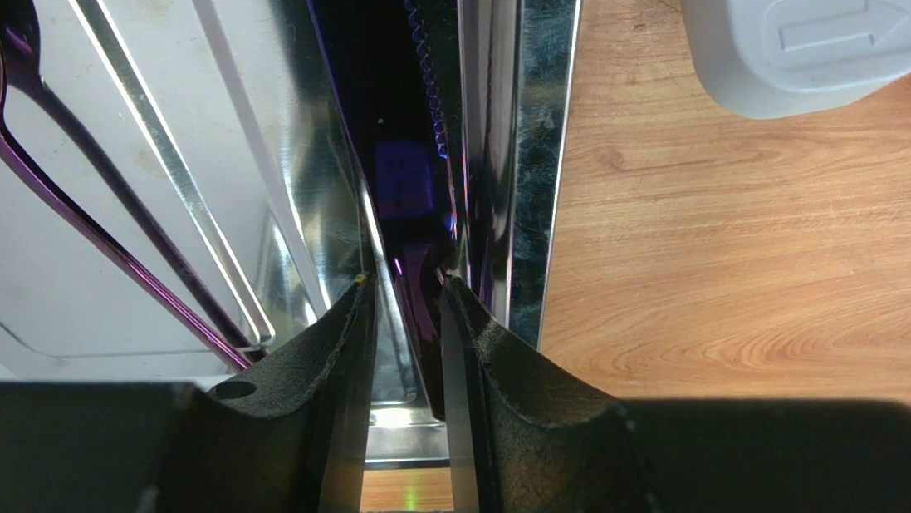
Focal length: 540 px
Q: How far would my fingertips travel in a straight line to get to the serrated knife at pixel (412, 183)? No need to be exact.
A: 37mm.
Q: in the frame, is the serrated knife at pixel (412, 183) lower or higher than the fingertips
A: Higher.
